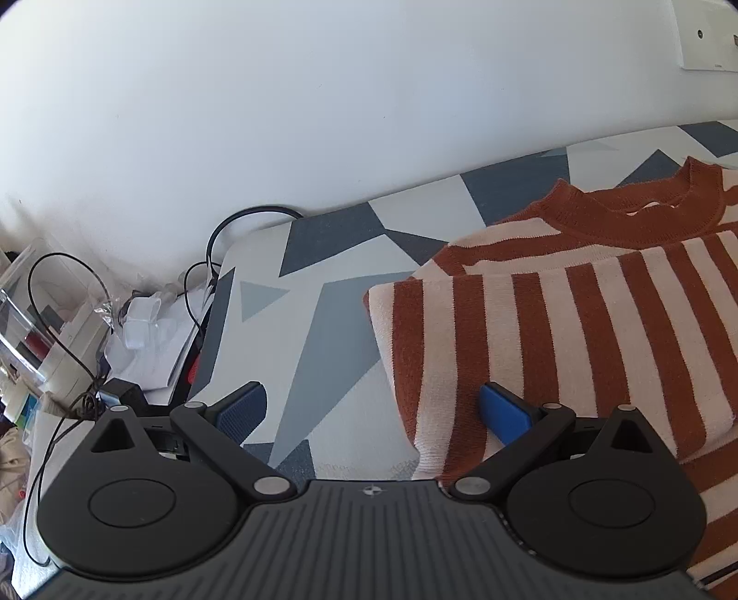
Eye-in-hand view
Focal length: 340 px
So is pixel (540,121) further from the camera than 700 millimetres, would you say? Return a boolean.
false
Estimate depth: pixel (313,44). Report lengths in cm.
24 centimetres
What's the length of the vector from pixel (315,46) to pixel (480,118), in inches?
7 inches
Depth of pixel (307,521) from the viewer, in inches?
2 inches
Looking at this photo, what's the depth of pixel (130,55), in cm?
22 centimetres
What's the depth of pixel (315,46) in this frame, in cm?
24 centimetres
